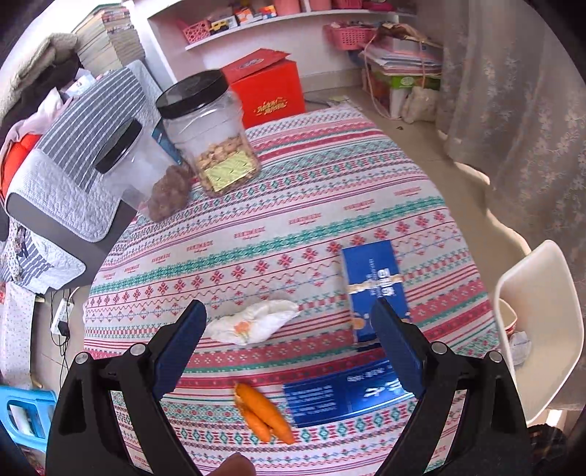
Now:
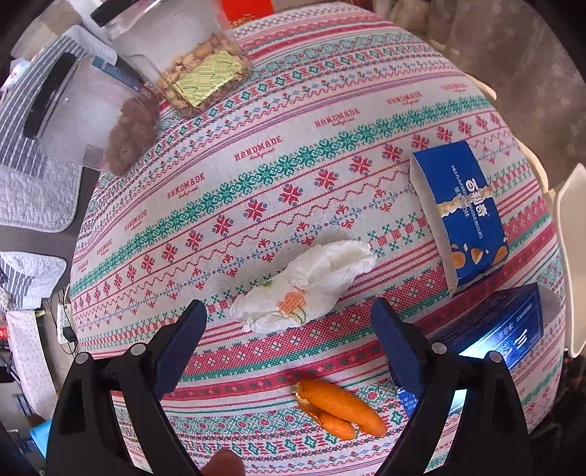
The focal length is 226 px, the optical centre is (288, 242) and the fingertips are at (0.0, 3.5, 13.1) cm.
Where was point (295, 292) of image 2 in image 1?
[245, 322]
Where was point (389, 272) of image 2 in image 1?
[312, 326]
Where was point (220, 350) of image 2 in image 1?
[195, 355]
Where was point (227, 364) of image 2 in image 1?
[196, 364]
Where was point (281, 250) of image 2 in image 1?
[247, 300]
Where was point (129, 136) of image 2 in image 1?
[168, 196]
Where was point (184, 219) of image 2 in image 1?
[194, 267]
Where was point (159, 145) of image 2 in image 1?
[187, 210]
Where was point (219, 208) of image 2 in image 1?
[217, 265]
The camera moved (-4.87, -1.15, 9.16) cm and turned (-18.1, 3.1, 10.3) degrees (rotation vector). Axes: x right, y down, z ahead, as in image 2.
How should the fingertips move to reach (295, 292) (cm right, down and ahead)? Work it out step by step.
In image 1: (245, 322)
Lens distortion: small
Without the rotation = (245, 322) rotated by (18.1, -3.1, -10.3) degrees = (243, 255)
Shift in x = 243 - 295 = -52 px
Pixels from centre = 243 - 288 = -45 px
Depth = (focal length * move right - pixels from centre * move ahead) / shift = (226 * (-4.87) - (-45) * 9.16) / (-52) = (-1100.62 - (-412.2)) / (-52) = -688.42 / (-52) = 13.2 cm
Right of the camera = (x - centre x) * depth / focal length = (295 - 288) * 13.2 / 226 = 0.4 cm
Down from the camera = (y - centre y) * depth / focal length = (292 - 242) * 13.2 / 226 = 2.9 cm
From the fingertips = (right, down, depth) - fingertips = (0.4, 2.9, 13.2) - (0.0, 3.5, 13.1) = (0.4, -0.6, 0.1) cm
Between the fingers? yes
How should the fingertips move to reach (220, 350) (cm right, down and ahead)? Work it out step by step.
In image 1: (195, 355)
Lens distortion: too large to triangulate
Estimated depth: about 15.8 cm
Right of the camera: about -5.4 cm
Down from the camera: about 8.6 cm
From the fingertips = (right, down, depth) - fingertips = (-5.4, 8.6, 15.8) - (0.0, 3.5, 13.1) = (-5.4, 5.1, 2.7) cm
Between the fingers? no
